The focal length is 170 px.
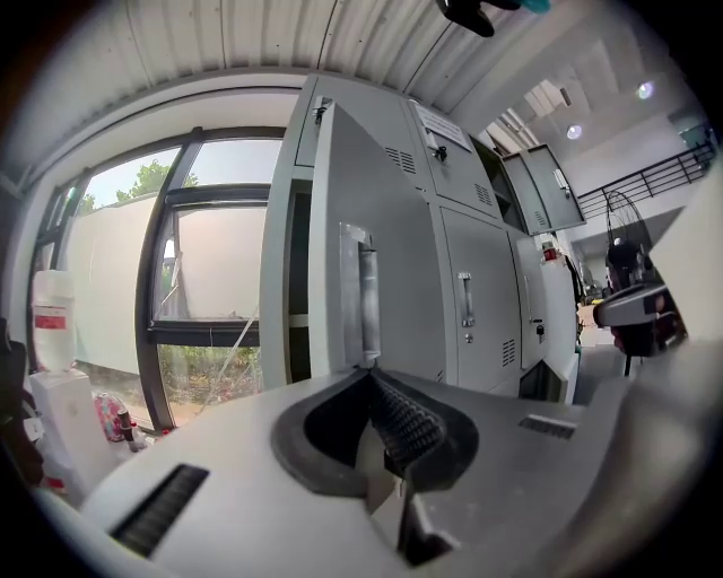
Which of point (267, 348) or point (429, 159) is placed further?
point (429, 159)

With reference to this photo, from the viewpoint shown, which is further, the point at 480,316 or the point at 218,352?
the point at 218,352

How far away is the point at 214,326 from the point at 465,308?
1061mm

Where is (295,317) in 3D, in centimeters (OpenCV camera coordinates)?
(-10.0, 4.2, 23.5)

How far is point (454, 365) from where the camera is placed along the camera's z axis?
11.40 inches

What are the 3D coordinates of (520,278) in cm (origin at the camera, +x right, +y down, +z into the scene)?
(47.5, -3.3, 41.4)

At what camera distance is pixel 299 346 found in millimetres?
237

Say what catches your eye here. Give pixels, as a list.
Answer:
- door (390, 261)
- handle (362, 295)

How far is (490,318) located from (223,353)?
117.5cm

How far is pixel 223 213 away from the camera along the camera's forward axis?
815 mm

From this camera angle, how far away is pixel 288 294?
235mm

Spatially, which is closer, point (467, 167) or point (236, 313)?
point (467, 167)

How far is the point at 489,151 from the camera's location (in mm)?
544

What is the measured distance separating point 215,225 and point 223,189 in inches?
9.30

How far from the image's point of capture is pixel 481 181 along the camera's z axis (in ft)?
1.409

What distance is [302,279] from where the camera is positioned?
247mm

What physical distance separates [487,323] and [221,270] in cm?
118.0

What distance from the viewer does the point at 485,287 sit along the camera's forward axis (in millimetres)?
346
